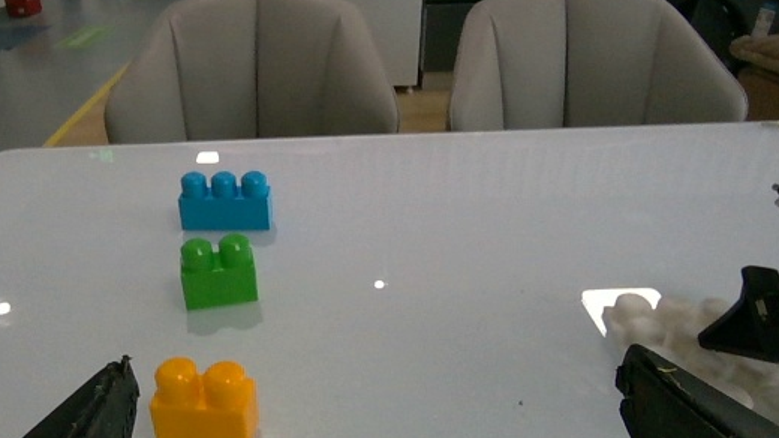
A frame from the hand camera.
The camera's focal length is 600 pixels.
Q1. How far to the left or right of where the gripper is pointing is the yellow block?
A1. Left by 7.2 cm

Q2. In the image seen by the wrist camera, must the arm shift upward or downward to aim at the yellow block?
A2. Down

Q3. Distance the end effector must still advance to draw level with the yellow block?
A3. 19.5 cm

